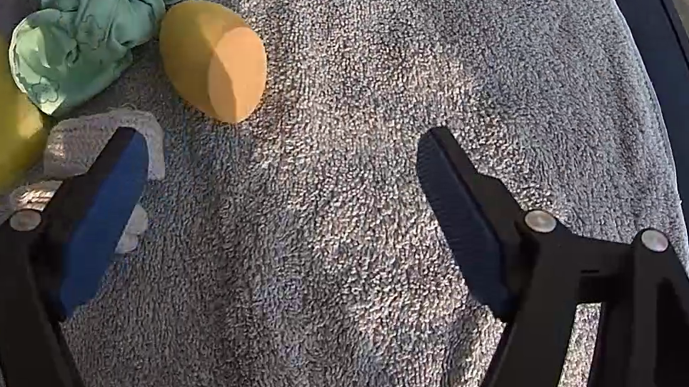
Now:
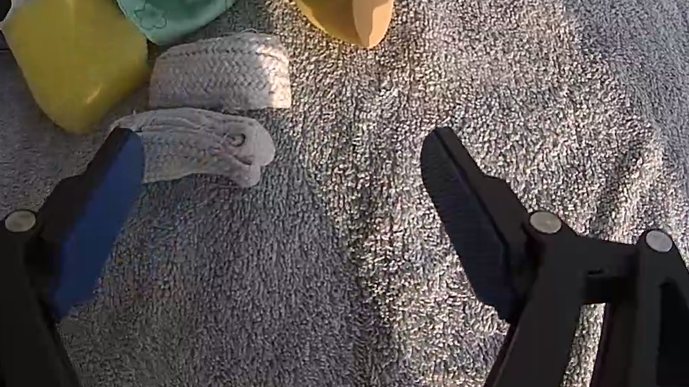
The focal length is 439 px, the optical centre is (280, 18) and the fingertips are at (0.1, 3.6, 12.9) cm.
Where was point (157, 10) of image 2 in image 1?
[50, 84]
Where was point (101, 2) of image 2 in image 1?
[2, 77]
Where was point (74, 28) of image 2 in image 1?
out of view
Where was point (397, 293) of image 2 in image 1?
[256, 356]
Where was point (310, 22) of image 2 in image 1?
[183, 96]
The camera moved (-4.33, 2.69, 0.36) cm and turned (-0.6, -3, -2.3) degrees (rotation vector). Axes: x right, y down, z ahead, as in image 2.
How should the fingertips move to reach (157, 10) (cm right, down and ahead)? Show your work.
Match in image 1: (50, 84)
Lens distortion: too large to triangulate
Estimated depth ≈ 17.8 cm
Right of the camera = (x - centre x) · depth / focal length = (157 - 280) · 17.8 / 439 = -5.0 cm
Down from the camera = (y - centre y) · depth / focal length = (10 - 18) · 17.8 / 439 = -0.3 cm
Offset = (right, down, depth) - fingertips = (-5.0, -0.3, 17.8) - (0.1, 3.6, 12.9) = (-5.1, -3.9, 4.9) cm
Would closing now pinch that exact spot? no
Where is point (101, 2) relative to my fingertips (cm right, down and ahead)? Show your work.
Match in image 1: (2, 77)
Lens distortion: too large to triangulate
Estimated depth ≈ 17.7 cm
Right of the camera ≈ -7.7 cm
Down from the camera ≈ -0.7 cm
Offset = (right, down, depth) - fingertips = (-7.7, -0.7, 17.7) - (0.1, 3.6, 12.9) = (-7.8, -4.3, 4.8) cm
Would closing now pinch that exact spot? no
